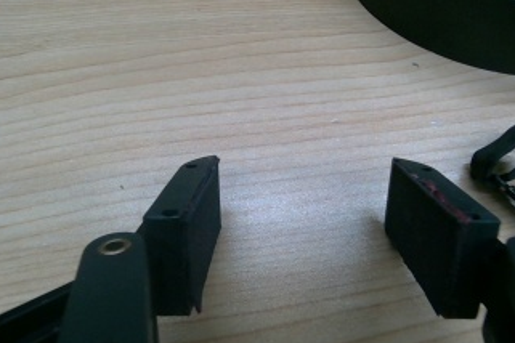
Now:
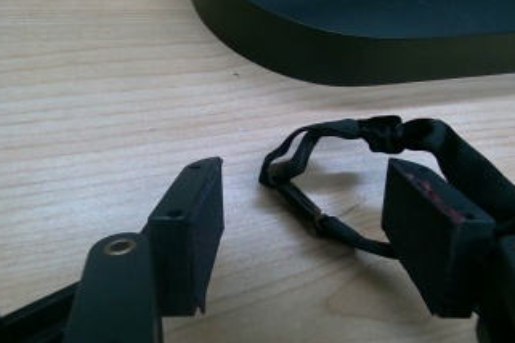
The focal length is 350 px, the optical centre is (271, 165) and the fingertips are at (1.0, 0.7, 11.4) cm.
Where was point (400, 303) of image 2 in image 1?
out of view
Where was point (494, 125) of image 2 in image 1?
out of view
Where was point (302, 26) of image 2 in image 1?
out of view
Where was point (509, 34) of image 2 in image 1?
out of view
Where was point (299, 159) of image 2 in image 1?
out of view
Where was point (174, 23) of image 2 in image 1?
[338, 12]
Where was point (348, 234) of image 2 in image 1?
out of view
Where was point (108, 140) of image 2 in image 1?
[293, 132]
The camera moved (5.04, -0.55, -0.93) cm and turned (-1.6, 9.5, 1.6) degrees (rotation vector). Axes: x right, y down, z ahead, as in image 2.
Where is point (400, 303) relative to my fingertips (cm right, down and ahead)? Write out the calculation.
Same point in image 1: out of view, so can't triangulate
Depth ≈ 11.9 cm
Right of the camera = (x - centre x) · depth / focal length = (400 - 271) · 11.9 / 350 = 4.4 cm
Down from the camera = (y - centre y) · depth / focal length = (303 - 165) · 11.9 / 350 = 4.7 cm
From the fingertips = (right, down, depth) - fingertips = (4.4, 4.7, 11.9) - (1.0, 0.7, 11.4) = (3.4, 4.0, 0.5) cm
Between the fingers? no
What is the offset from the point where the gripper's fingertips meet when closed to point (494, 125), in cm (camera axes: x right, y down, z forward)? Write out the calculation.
Same point in image 1: out of view, so can't triangulate
Depth ≈ 16.7 cm
Right of the camera ≈ 10.8 cm
Down from the camera ≈ -1.9 cm
From the fingertips = (right, down, depth) - fingertips = (10.8, -1.9, 16.7) - (1.0, 0.7, 11.4) = (9.8, -2.6, 5.3) cm
Between the fingers? no
